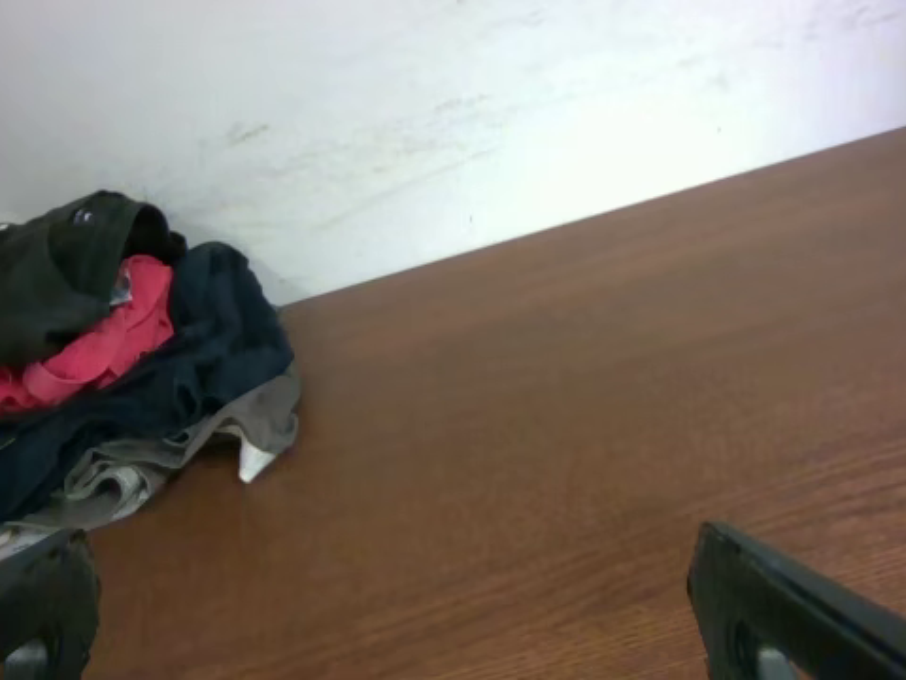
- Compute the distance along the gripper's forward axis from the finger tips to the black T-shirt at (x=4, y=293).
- 0.298 m
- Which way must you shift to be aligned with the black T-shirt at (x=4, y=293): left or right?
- left
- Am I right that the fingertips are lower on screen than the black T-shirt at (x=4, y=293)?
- yes
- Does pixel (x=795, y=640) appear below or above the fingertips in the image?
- below
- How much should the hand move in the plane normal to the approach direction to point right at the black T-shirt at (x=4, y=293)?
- left: 0.256 m, down: 0.074 m
